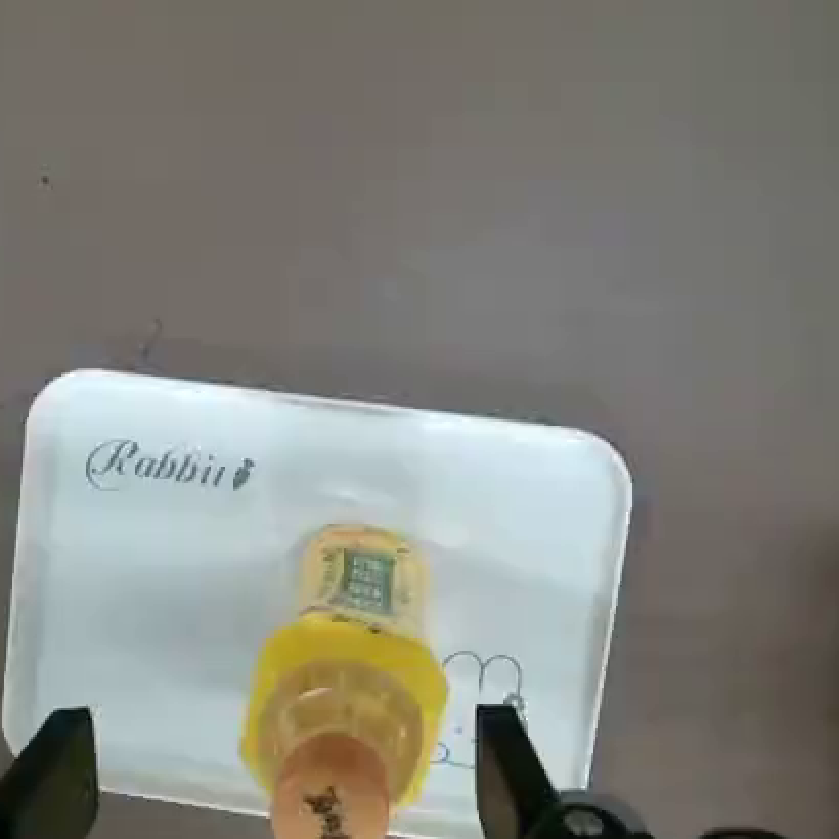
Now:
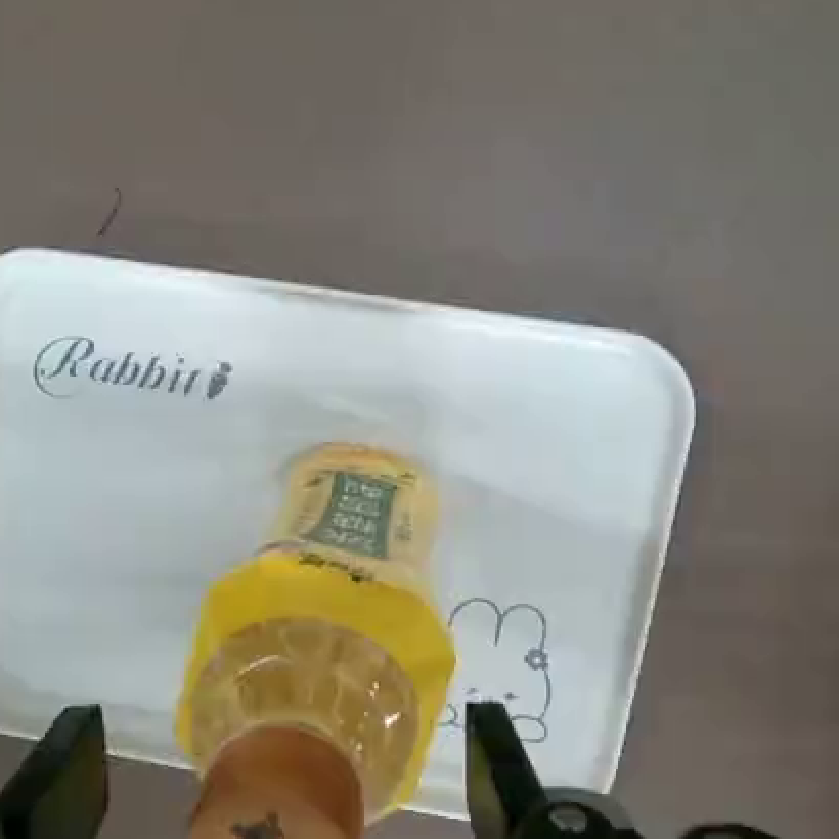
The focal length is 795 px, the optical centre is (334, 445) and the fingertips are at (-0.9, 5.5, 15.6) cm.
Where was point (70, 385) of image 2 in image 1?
[117, 480]
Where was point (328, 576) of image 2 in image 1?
[353, 629]
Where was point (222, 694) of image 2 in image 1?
[283, 716]
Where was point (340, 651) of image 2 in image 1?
[365, 685]
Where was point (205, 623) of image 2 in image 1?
[264, 666]
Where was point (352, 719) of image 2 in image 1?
[377, 731]
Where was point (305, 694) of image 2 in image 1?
[341, 716]
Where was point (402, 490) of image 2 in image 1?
[399, 562]
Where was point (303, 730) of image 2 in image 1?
[346, 734]
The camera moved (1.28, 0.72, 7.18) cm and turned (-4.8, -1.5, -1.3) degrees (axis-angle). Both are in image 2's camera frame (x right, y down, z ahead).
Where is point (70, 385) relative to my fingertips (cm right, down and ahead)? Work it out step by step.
In image 1: (117, 480)
Lens distortion: small
With the camera's turn undone = (117, 480) rotated by (4.8, 1.5, 1.3) degrees = (139, 409)
Parallax in x = 139 - 70 = 69 px
Pixels from centre = 139 - 334 = -195 px
Depth = (focal length * move right - pixels from centre * move ahead) / parallax = (795 * 1.28 - (-195) * 7.18) / 69 = (1017.6 - (-1400.1)) / 69 = 2417.7 / 69 = 35.0 cm
Right of the camera = (x - centre x) * depth / focal length = (70 - 334) * 35.0 / 795 = -11.6 cm
Down from the camera = (y - centre y) * depth / focal length = (385 - 445) * 35.0 / 795 = -2.6 cm
From the fingertips = (right, down, depth) - fingertips = (-11.6, -2.6, 35.0) - (-0.9, 5.5, 15.6) = (-10.7, -8.1, 19.4) cm
If I closed now, would that point be between the fingertips? no
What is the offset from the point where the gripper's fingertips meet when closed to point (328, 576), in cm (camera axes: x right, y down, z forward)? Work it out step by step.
In image 1: (353, 629)
Lens distortion: small
With the camera's turn undone = (353, 629) rotated by (4.8, 1.5, 1.3) degrees = (370, 561)
Parallax in x = 370 - 328 = 42 px
Pixels from centre = 370 - 334 = 36 px
Depth = (focal length * move right - pixels from centre * move ahead) / parallax = (795 * 1.28 - 36 * 7.18) / 42 = (1017.6 - 258.48) / 42 = 759.12 / 42 = 18.1 cm
Right of the camera = (x - centre x) * depth / focal length = (328 - 334) * 18.1 / 795 = -0.1 cm
Down from the camera = (y - centre y) * depth / focal length = (576 - 445) * 18.1 / 795 = 3.0 cm
From the fingertips = (right, down, depth) - fingertips = (-0.1, 3.0, 18.1) - (-0.9, 5.5, 15.6) = (0.8, -2.5, 2.5) cm
If I closed now, would that point be between the fingertips? no
